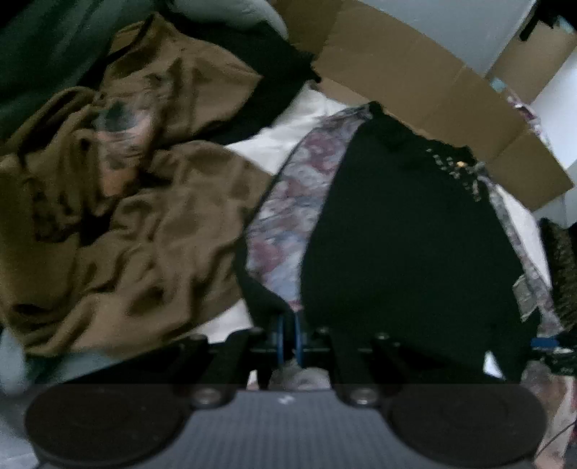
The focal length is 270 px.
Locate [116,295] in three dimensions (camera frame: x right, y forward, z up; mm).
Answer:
(-114, 150, -32)

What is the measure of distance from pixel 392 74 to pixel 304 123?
320mm

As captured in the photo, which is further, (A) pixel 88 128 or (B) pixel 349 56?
(B) pixel 349 56

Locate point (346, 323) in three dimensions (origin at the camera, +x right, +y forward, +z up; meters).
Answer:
(0.059, 0.246, -0.073)

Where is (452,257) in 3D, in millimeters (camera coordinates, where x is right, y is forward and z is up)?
(236, 325, -13)

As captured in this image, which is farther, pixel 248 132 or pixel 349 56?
pixel 349 56

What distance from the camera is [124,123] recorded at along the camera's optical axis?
0.642 ft

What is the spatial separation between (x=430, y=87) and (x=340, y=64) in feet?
0.74

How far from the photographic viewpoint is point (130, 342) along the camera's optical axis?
5.54 inches

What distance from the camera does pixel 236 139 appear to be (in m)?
0.30

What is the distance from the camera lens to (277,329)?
0.10 meters

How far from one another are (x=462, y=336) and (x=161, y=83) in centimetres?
46.4

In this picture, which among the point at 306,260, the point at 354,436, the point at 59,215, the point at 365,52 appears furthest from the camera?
the point at 365,52

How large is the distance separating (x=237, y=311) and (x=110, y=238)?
12.7 cm

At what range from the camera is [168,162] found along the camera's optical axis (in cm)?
24.2

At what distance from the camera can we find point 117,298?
14.9cm

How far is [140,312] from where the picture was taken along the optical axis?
159mm

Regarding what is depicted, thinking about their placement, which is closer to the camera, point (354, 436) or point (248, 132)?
point (354, 436)

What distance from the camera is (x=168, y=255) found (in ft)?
0.68

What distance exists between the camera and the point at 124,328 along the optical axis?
0.463 ft

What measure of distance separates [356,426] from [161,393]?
0.05 m

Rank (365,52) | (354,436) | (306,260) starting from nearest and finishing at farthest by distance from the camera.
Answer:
(354,436)
(306,260)
(365,52)

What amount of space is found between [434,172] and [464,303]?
22.9 cm
